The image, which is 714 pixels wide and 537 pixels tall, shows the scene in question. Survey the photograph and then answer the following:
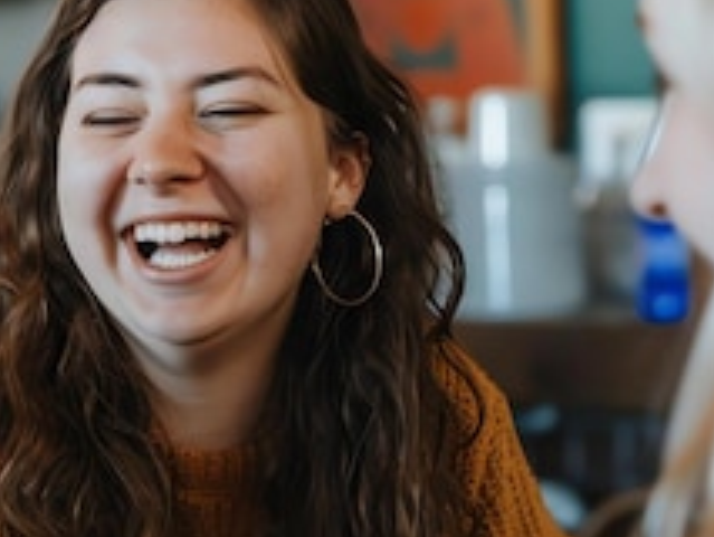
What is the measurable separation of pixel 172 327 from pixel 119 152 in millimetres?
148

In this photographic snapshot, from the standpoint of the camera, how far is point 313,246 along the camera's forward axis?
7.37 feet

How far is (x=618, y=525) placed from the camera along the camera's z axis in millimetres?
4397

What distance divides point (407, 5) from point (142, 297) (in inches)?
114

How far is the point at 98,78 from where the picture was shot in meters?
2.18

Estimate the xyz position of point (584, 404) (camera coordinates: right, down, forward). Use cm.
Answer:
(36, 22, 429)

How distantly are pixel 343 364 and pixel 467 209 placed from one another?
7.49ft

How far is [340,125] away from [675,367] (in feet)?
5.88

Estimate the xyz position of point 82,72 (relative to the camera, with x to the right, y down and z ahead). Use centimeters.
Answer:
(-23, -16, 220)

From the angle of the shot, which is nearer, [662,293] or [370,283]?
[370,283]

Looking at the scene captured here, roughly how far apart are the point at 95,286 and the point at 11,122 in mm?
187

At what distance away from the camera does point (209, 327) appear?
2.15m

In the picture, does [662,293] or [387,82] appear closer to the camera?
[387,82]

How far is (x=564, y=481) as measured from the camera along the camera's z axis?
4474 mm

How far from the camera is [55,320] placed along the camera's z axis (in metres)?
2.23

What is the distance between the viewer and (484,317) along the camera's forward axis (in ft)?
14.5

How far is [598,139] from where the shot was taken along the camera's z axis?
4.62m

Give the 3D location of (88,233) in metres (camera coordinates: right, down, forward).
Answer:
(-0.22, -0.03, 2.16)

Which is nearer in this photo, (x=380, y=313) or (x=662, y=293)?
(x=380, y=313)

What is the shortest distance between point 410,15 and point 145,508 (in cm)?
294

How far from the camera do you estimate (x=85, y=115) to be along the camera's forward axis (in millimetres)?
2183
